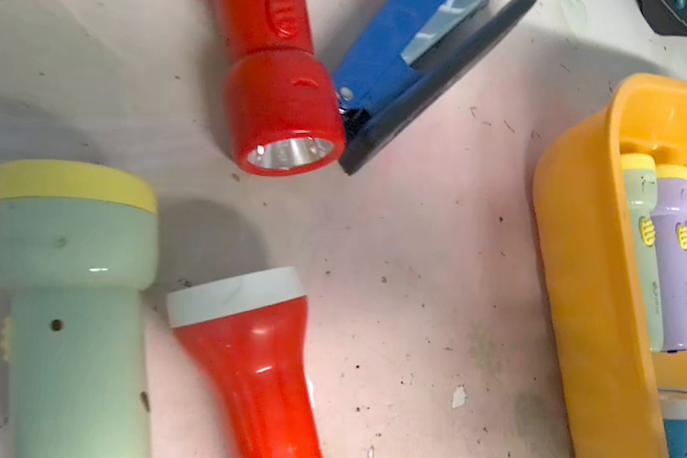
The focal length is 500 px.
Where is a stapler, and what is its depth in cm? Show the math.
Pixel: (396, 71)
Opposite edges: (374, 18), (445, 89)
Size in pixels = sqrt((445 - 374)^2 + (89 - 18)^2) = 100 px
Physical size: about 4.7 cm
Depth = focal length * physical size / size in pixels = 500 * 4.7 / 100 = 23.5 cm
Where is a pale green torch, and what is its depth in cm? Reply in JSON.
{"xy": [70, 216], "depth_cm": 14.1}
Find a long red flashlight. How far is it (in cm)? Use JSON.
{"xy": [238, 322], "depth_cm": 16.6}
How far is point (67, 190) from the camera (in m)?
0.141
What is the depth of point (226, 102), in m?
0.196
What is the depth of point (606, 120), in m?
0.259
